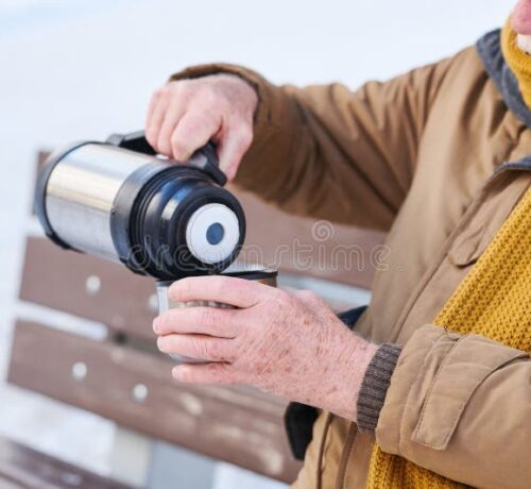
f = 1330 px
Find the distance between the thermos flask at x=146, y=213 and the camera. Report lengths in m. 1.09
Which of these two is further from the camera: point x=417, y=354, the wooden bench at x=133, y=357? wooden bench at x=133, y=357
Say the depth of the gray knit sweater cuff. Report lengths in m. 1.07
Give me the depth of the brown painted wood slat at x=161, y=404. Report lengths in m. 1.55
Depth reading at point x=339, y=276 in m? 1.45
